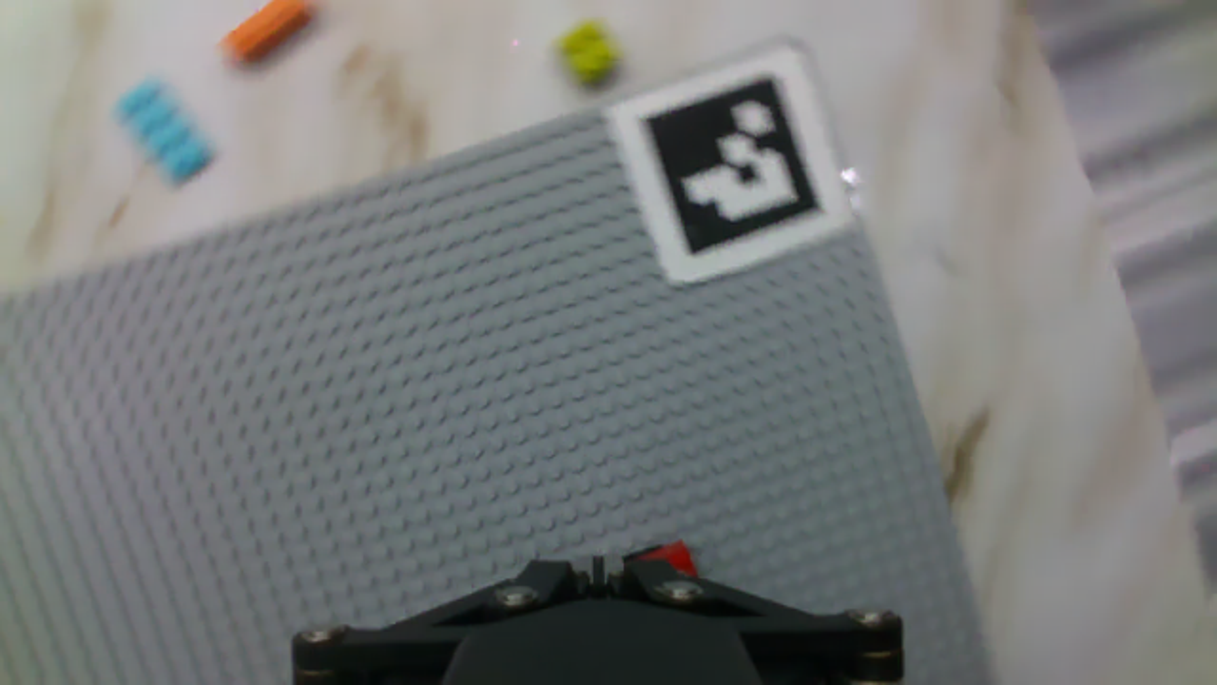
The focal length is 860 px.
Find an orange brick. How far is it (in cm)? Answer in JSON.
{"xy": [267, 29], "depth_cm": 27.9}
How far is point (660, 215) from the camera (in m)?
0.297
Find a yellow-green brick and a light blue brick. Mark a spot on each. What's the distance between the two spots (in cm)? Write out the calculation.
Yellow-green brick: at (592, 54), depth ≈ 28.7 cm
Light blue brick: at (162, 130), depth ≈ 28.2 cm
Offset across the image ≈ 14.3 cm
Depth offset = 28.7 − 28.2 = 0.5 cm
Total distance = √(offset across the image² + depth offset²) = √(14.3² + 0.5²) = 14.3 cm
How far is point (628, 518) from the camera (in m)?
0.300
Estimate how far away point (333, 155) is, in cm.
28.9
